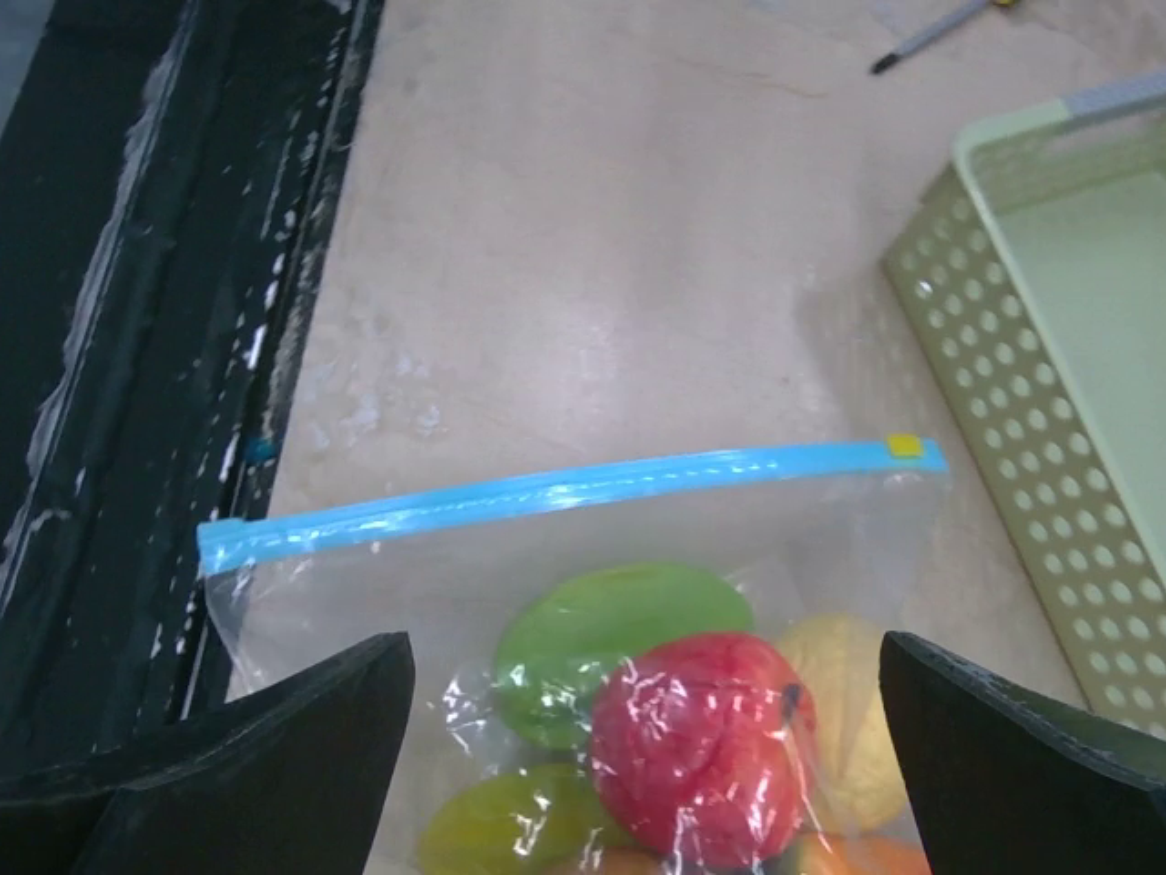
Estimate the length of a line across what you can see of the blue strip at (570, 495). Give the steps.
Physical span ~ 26.0 cm
Edge pixels: (200, 548), (934, 445)
Span in pixels = sqrt((934 - 200)**2 + (548 - 445)**2) = 741 px
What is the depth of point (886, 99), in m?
0.411
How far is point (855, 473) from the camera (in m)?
0.295
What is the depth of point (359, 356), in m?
0.322
